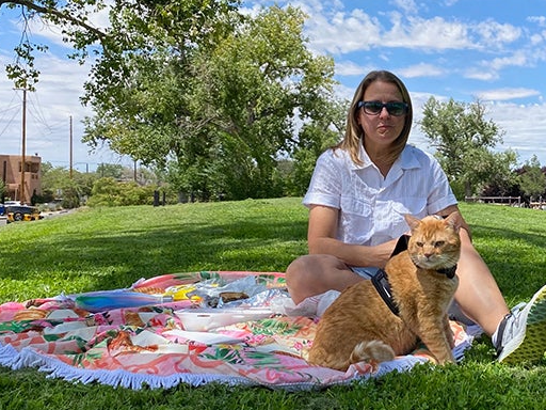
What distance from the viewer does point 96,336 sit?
3.25 meters

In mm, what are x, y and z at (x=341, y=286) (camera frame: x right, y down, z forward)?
(406, 481, 3413)

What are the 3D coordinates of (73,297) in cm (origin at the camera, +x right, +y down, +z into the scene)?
(-146, 68, 432)

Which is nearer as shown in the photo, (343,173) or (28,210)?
(343,173)

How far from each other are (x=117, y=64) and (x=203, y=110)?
574 inches

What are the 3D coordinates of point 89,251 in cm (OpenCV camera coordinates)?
(-241, 61, 777)

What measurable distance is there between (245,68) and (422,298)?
30.1 m

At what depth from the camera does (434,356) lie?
2.81 m

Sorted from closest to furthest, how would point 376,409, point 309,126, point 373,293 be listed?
point 376,409
point 373,293
point 309,126

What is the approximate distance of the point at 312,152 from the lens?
115 feet

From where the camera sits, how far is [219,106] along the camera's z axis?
31.3 m

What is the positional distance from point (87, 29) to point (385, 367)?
1534 centimetres

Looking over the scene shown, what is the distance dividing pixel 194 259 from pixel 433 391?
15.6 ft

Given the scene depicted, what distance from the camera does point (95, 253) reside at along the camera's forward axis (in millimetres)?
7530

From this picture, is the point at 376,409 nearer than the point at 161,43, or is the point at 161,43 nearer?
the point at 376,409

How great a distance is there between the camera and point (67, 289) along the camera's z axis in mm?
5173

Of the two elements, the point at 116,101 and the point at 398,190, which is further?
the point at 116,101

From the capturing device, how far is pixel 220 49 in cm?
3097

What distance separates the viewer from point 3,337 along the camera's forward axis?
3130mm

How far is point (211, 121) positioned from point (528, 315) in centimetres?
2926

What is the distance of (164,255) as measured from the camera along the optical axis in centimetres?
730

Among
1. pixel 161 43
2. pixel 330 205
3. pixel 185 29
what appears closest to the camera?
pixel 330 205

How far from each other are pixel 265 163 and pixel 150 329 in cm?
2547
